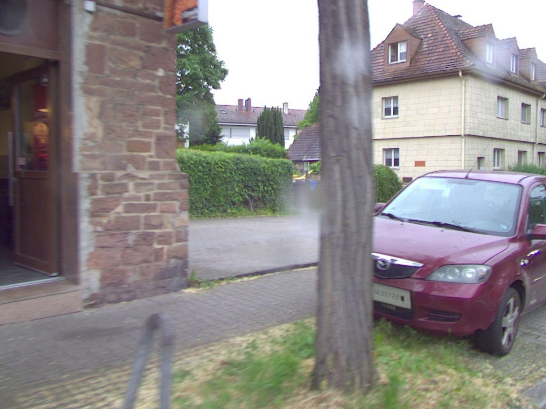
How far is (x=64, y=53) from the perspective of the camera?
4.64 metres

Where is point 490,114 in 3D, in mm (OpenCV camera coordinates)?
(10776, -4326, 24878)

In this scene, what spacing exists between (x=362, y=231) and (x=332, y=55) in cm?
230

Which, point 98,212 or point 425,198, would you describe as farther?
point 425,198

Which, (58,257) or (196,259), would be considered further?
(196,259)

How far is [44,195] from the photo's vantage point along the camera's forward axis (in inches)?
196

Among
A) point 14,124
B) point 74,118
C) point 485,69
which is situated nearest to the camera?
point 74,118

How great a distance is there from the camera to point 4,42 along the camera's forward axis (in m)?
4.26

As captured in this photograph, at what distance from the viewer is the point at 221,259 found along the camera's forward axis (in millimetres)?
7630

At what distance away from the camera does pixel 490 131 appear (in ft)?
81.7

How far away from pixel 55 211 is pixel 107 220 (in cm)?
59

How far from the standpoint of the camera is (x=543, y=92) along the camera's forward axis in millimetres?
30583

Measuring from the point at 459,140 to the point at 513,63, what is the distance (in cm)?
838

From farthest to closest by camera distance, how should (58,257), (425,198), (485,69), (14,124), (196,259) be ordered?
(485,69), (196,259), (425,198), (14,124), (58,257)

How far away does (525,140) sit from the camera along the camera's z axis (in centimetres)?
2905

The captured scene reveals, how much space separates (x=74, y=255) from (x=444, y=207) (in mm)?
4342

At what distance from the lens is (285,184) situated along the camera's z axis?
18.2 meters

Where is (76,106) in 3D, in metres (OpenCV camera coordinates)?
(-1.90, -0.91, 4.57)

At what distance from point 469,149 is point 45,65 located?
22066 millimetres

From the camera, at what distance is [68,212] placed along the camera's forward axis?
4.74 meters

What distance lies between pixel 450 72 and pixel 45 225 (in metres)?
22.2

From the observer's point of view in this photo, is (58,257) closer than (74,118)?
No

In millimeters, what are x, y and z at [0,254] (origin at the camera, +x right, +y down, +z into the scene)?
(-3552, 624, 6142)
